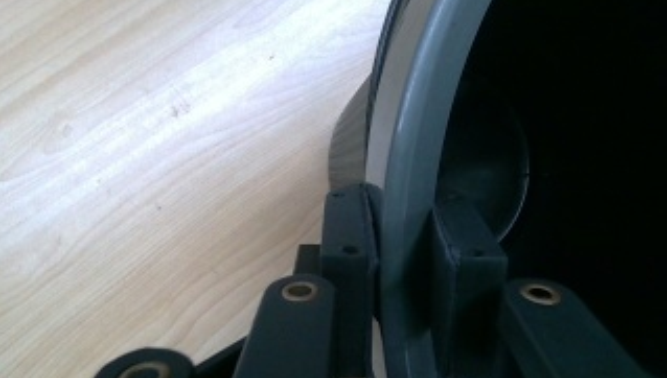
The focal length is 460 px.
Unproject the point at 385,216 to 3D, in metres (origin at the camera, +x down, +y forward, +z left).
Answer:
(0.006, 0.092, -0.011)

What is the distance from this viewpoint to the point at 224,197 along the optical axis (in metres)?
0.39

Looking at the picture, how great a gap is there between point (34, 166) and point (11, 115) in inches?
1.62

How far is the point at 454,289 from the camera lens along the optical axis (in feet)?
0.25

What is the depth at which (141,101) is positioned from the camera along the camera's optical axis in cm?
37.5

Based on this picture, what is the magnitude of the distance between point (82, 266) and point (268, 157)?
17.3 centimetres

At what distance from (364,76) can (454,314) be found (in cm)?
34.8

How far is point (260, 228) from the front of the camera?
1.288ft

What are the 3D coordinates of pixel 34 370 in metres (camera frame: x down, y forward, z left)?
(0.147, 0.367, 0.240)

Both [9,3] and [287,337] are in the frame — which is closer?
[287,337]

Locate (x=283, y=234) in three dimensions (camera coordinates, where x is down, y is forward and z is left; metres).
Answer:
(0.040, 0.396, 0.043)

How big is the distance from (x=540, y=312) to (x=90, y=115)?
384 mm

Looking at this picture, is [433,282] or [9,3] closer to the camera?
[433,282]

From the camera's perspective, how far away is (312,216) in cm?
39.9

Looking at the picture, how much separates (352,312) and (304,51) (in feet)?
1.13

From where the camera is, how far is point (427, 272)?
0.304ft

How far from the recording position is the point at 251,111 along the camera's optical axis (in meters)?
0.39

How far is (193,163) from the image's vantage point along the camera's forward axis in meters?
0.38

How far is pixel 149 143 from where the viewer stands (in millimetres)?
377

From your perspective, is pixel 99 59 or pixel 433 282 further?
pixel 99 59

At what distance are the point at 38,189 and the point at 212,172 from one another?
133 mm

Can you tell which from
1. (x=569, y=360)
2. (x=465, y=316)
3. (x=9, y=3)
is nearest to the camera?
(x=569, y=360)

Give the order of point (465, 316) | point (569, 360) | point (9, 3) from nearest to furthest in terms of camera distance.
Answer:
point (569, 360)
point (465, 316)
point (9, 3)
